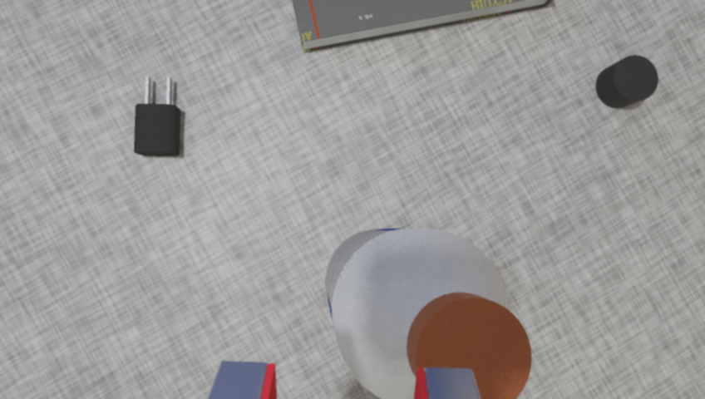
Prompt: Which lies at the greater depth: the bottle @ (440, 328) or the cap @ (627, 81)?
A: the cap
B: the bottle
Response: A

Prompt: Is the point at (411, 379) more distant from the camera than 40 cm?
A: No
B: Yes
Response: A

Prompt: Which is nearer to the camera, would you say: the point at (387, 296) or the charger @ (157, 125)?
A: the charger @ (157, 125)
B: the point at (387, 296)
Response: B

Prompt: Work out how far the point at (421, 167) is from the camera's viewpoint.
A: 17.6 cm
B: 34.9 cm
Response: B

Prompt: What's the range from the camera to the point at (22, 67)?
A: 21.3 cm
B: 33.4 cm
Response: B

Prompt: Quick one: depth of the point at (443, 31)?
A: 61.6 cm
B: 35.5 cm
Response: B

